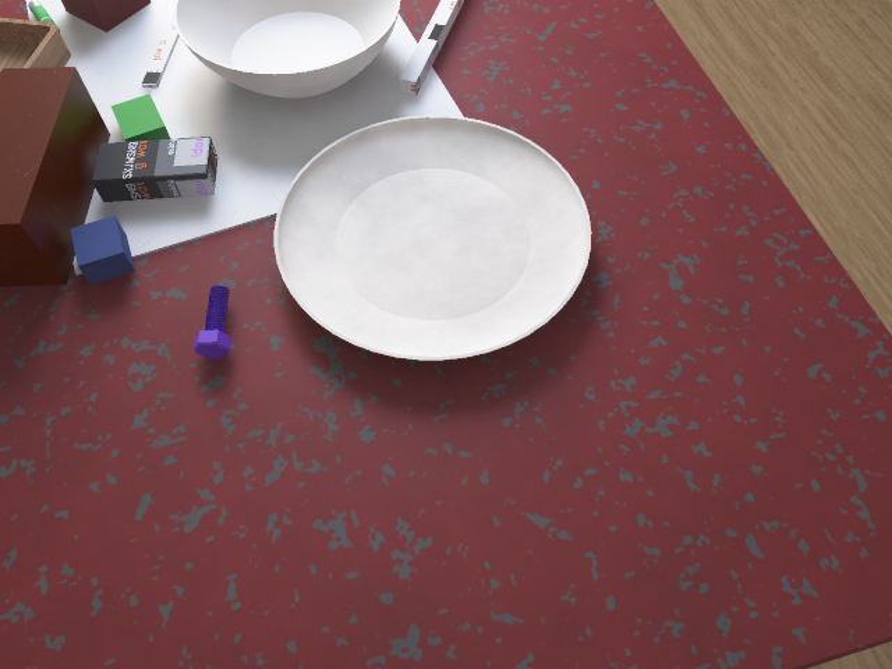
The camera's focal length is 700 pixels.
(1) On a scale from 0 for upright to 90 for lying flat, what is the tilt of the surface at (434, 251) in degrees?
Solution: 90
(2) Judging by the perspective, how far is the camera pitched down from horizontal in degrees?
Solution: 58
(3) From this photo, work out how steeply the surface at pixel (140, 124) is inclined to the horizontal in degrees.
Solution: 0
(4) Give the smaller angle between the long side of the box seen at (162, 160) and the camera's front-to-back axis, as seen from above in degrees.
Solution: 84
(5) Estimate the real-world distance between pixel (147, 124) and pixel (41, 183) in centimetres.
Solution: 10.6
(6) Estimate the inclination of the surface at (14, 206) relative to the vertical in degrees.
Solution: 90
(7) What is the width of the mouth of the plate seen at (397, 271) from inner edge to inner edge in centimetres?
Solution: 20.0
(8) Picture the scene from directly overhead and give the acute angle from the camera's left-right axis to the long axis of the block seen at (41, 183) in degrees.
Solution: 87
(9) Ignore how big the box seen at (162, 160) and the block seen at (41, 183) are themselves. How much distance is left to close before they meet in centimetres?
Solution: 0.8
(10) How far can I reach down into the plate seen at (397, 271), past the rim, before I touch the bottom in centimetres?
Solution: 1.6
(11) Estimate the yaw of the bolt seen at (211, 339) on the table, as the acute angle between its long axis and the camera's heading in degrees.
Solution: 4
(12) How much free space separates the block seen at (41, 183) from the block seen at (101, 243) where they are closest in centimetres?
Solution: 0.4
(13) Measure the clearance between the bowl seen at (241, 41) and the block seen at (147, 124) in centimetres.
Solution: 4.5
